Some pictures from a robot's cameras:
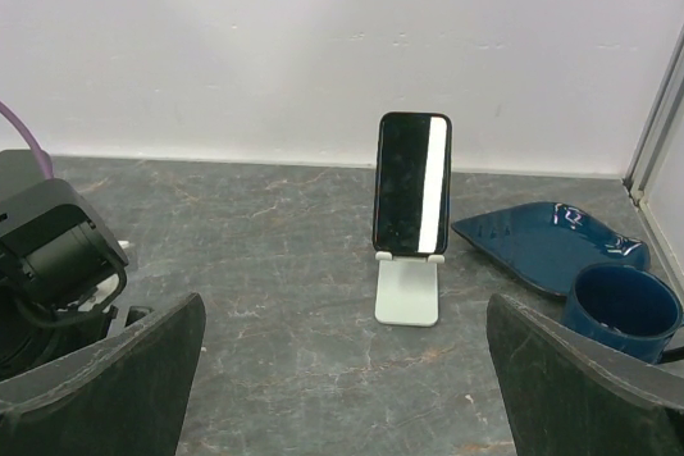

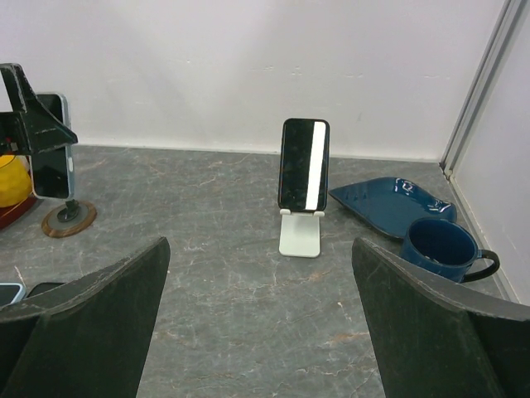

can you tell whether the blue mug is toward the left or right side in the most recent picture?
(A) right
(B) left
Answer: A
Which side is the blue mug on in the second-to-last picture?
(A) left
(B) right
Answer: B
